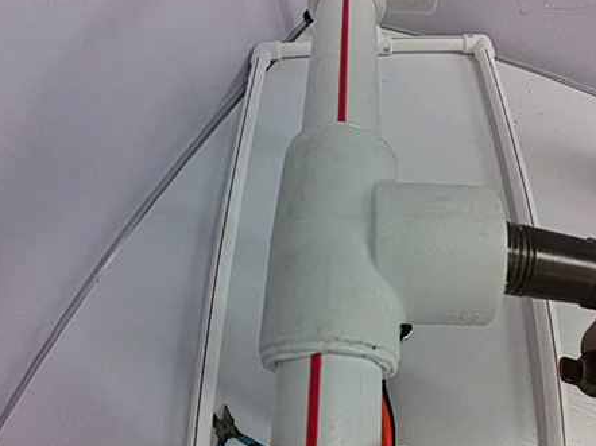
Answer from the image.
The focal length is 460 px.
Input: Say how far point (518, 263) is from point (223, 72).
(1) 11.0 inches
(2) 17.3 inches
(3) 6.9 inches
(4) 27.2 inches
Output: 4
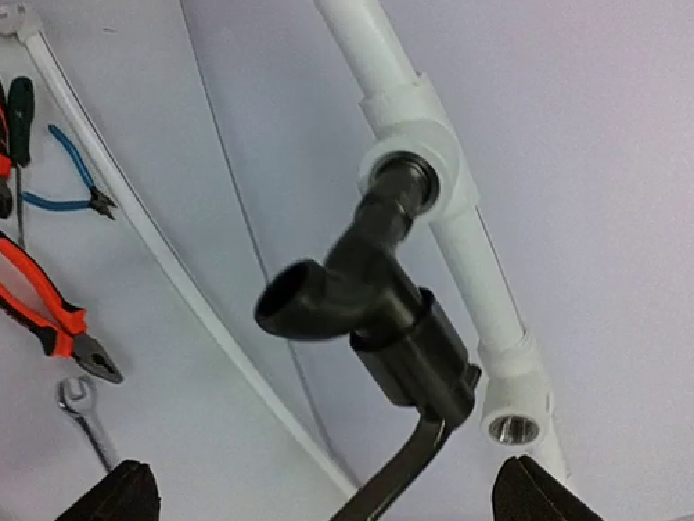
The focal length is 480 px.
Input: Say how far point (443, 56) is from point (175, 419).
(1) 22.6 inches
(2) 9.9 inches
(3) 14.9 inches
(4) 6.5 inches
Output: 1
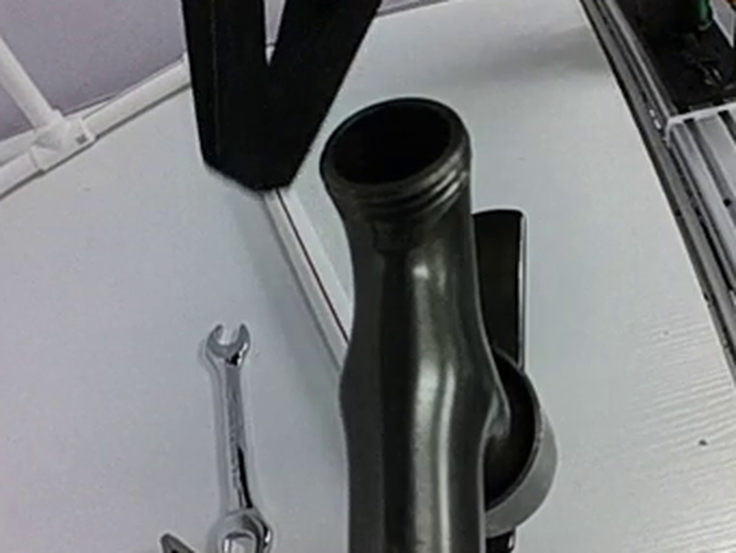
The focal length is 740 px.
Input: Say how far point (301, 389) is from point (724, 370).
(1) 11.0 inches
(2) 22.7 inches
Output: 1
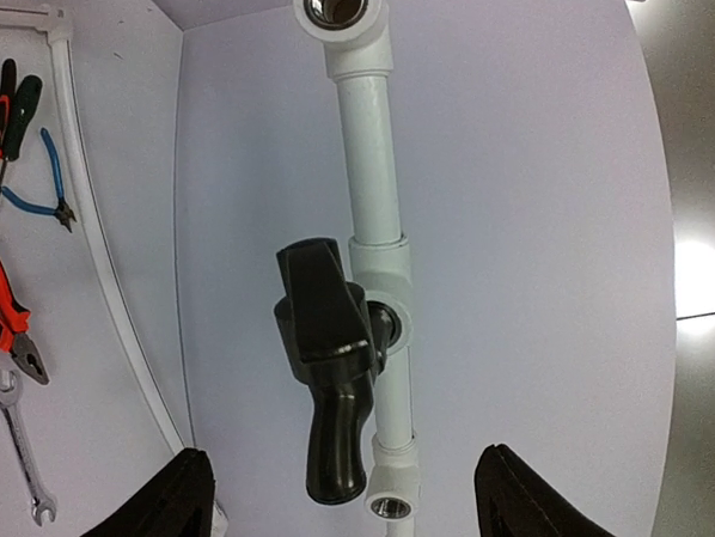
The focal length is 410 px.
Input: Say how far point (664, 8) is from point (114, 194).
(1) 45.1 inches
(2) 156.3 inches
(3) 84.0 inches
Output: 1
